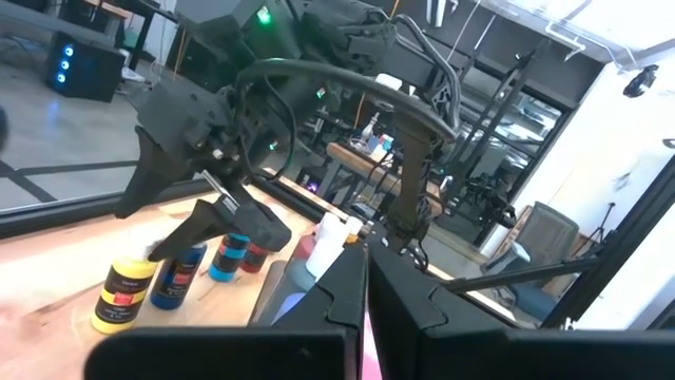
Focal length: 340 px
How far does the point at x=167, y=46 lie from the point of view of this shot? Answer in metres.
4.1 metres
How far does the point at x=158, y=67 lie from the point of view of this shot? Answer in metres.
4.2 metres
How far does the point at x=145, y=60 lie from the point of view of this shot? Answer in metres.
4.1 metres
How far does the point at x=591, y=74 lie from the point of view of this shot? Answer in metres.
3.6 metres
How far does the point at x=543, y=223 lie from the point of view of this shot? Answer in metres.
2.8 metres
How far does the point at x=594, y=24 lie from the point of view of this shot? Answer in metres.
3.3 metres
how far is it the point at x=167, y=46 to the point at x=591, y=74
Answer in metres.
4.8 metres
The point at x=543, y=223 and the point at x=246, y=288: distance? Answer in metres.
2.9 metres
